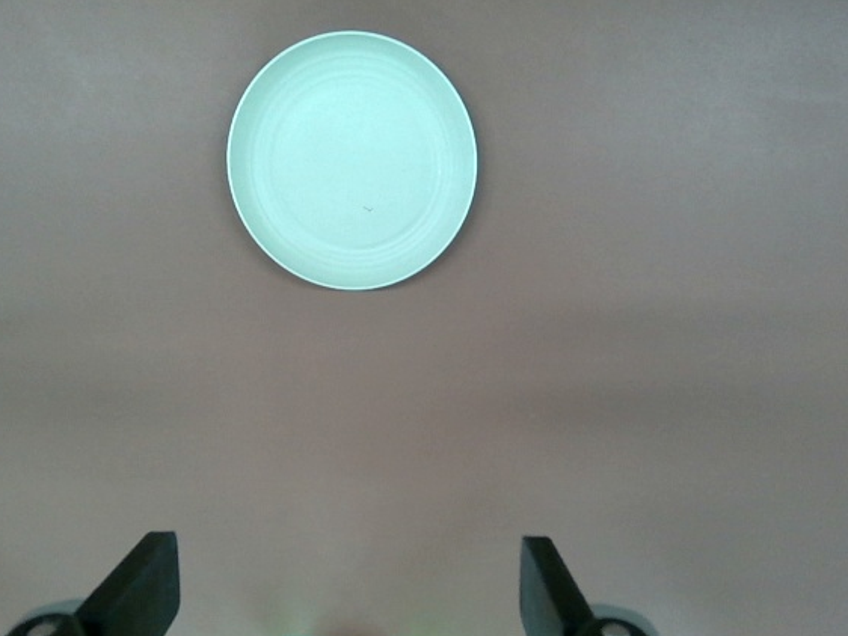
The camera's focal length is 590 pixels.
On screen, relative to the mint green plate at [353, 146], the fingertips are lower.
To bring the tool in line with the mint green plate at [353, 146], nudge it left.
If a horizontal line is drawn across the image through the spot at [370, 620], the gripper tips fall above it.
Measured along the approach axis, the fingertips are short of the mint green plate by 40.5 cm.
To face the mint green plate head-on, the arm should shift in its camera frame up.
